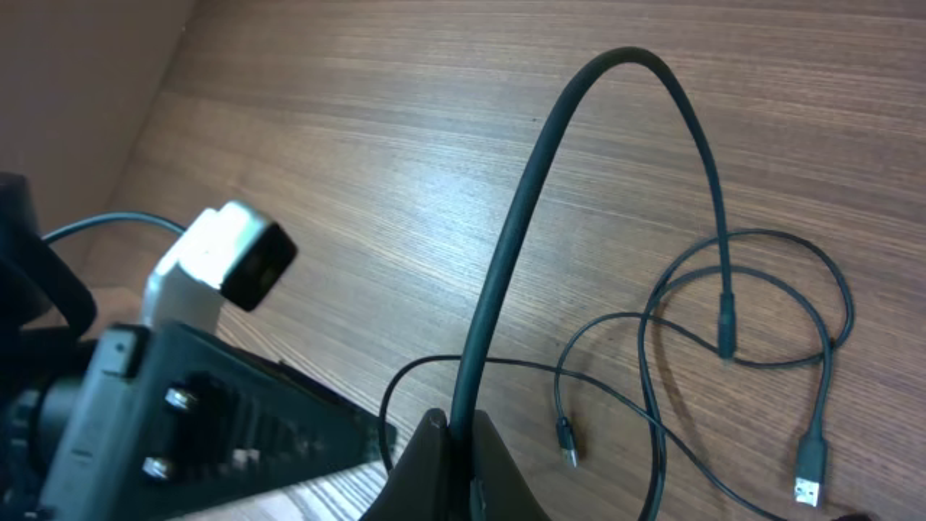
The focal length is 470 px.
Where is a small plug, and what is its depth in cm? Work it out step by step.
Position in the image: (728, 303)
Endpoints: (727, 294), (727, 359)
Apparent size = 359 - 294 = 65 px
Real size ≈ 4.4 cm
Depth = focal length × real size / apparent size = 470 × 4.4 / 65 = 31.8 cm
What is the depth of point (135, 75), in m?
0.66
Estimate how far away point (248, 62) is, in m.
0.61
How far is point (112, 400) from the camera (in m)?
0.16
